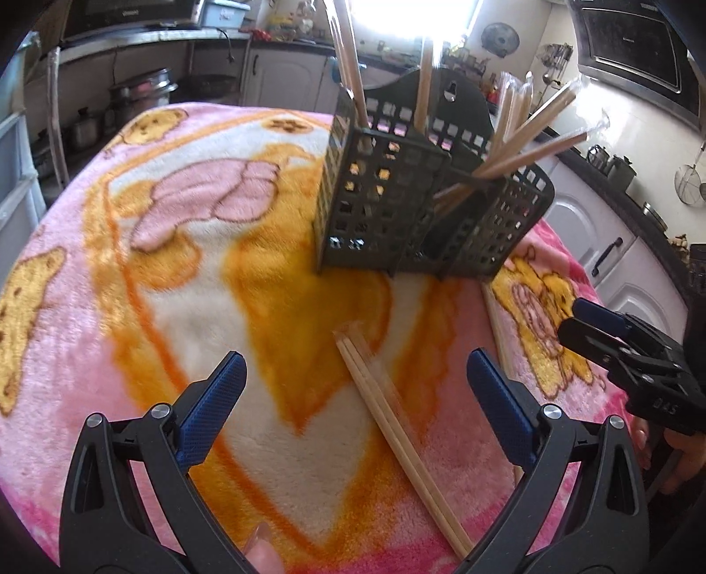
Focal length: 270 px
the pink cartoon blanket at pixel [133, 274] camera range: 150 mm
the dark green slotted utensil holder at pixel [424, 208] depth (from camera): 171 mm
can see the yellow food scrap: no
